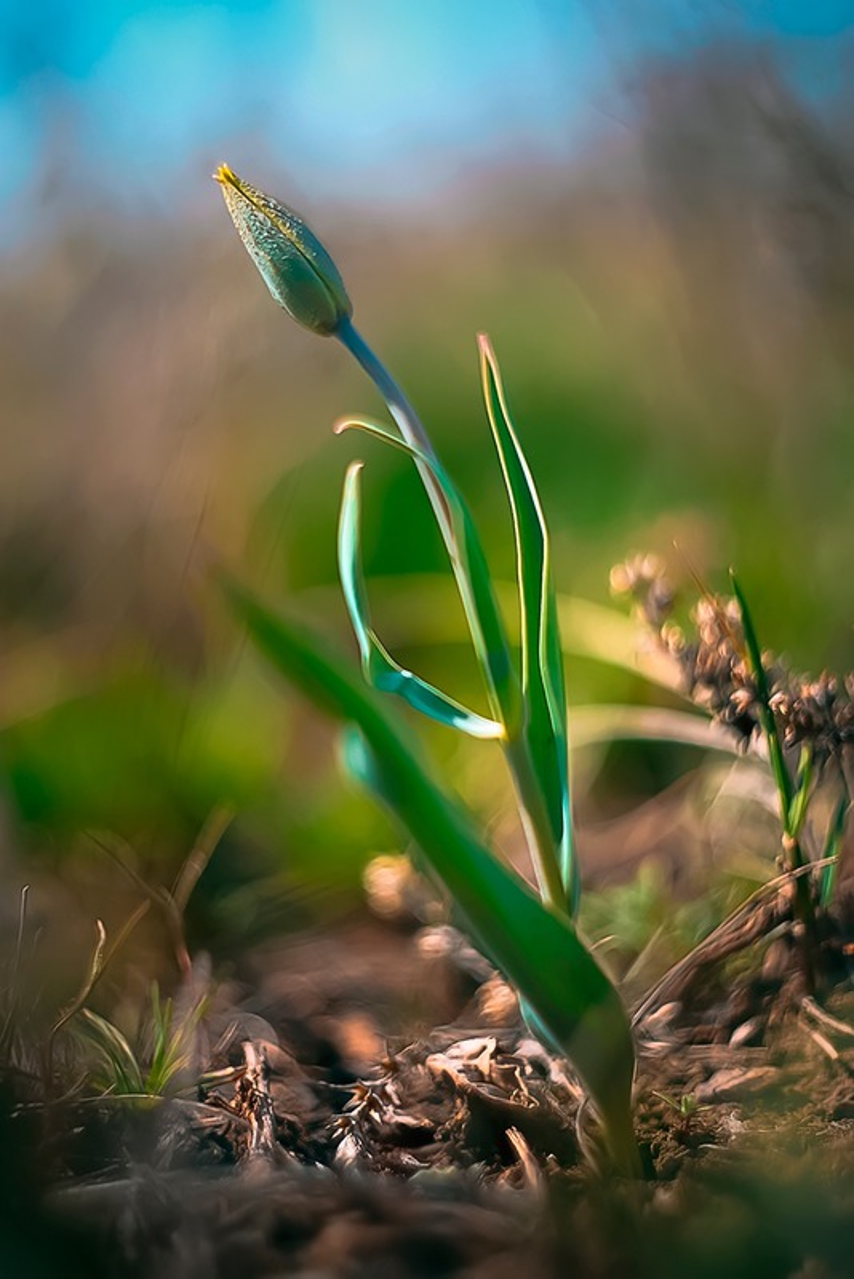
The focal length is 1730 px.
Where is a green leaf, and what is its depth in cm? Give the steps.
Pixel: (474, 876)
Edge pixels: (229, 579), (637, 1169)
Size in the image = sqrt((637 - 229)^2 + (1169 - 579)^2) = 717 px
Actual size ≈ 9.7 cm
Distance = focal length * actual size / size in the image = 1730 * 9.7 / 717 = 23.4 cm
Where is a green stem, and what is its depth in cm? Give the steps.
Pixel: (475, 617)
Edge pixels: (346, 320), (562, 910)
Size in the image = sqrt((562 - 346)^2 + (910 - 320)^2) = 628 px
Actual size ≈ 9.7 cm
Distance = focal length * actual size / size in the image = 1730 * 9.7 / 628 = 26.7 cm
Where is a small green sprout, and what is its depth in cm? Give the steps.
Pixel: (506, 678)
Edge pixels: (234, 175), (626, 1174)
Size in the image = sqrt((626 - 234)^2 + (1174 - 175)^2) = 1073 px
Actual size ≈ 16.4 cm
Distance = focal length * actual size / size in the image = 1730 * 16.4 / 1073 = 26.4 cm
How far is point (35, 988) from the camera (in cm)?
28.5
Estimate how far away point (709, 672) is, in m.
0.301
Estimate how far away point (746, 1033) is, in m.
0.293
